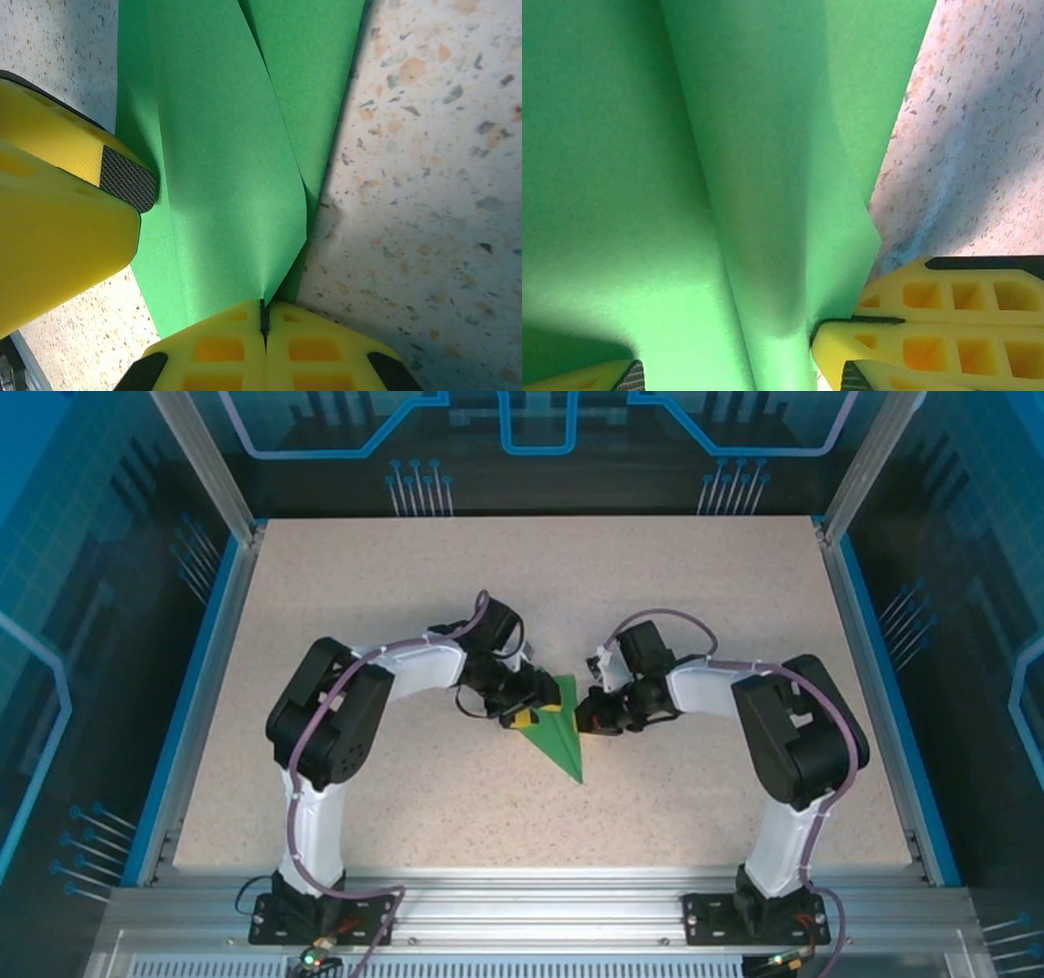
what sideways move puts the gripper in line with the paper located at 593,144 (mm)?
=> 21 to the left
